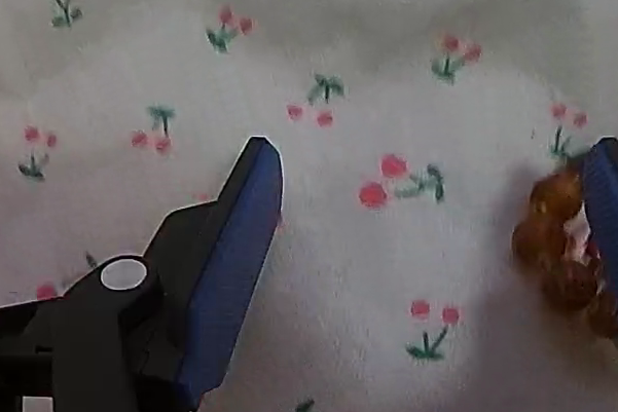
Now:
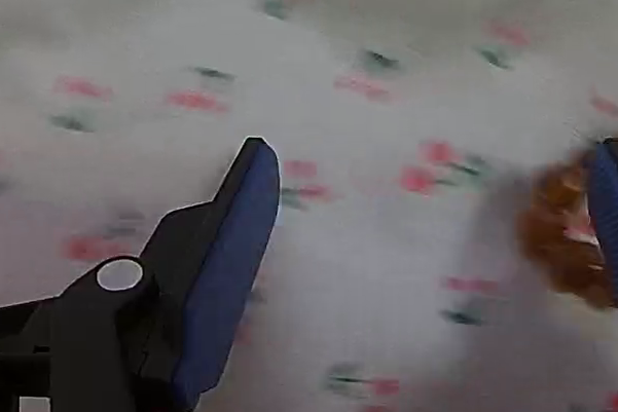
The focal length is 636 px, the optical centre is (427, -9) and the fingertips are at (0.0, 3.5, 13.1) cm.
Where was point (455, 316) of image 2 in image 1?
[427, 343]
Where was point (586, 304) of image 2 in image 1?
[561, 326]
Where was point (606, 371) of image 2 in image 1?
[583, 396]
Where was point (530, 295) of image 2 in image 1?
[499, 320]
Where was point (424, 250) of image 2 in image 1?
[389, 278]
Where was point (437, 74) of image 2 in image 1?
[390, 96]
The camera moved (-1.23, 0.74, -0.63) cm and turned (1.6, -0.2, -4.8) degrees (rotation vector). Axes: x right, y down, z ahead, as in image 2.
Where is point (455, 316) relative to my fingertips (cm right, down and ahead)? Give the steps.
Match in image 1: (427, 343)
Lens distortion: too large to triangulate
Estimated depth ~ 11.8 cm
Right of the camera ~ 0.6 cm
Down from the camera ~ 6.7 cm
Offset = (right, down, depth) - fingertips = (0.6, 6.7, 11.8) - (0.0, 3.5, 13.1) = (0.6, 3.2, -1.3) cm
Between the fingers? no
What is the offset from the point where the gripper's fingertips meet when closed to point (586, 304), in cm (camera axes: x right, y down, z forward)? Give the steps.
Match in image 1: (561, 326)
Lens distortion: large, but it mostly cancels out here
Without the rotation = (561, 326) rotated by (-1.6, 0.2, 4.8) degrees = (536, 360)
Parallax in y = 360 - 304 = 56 px
Pixels from centre = 360 - (-9) = 369 px
Depth = (focal length * move down - pixels from centre * move ahead) / parallax = (636 * 0.74 - 369 * (-0.63)) / 56 = (470.64 - (-232.47)) / 56 = 703.11 / 56 = 12.6 cm
Right of the camera ~ 3.5 cm
Down from the camera ~ 7.0 cm
Offset = (right, down, depth) - fingertips = (3.5, 7.0, 12.6) - (0.0, 3.5, 13.1) = (3.5, 3.5, -0.5) cm
Between the fingers? no
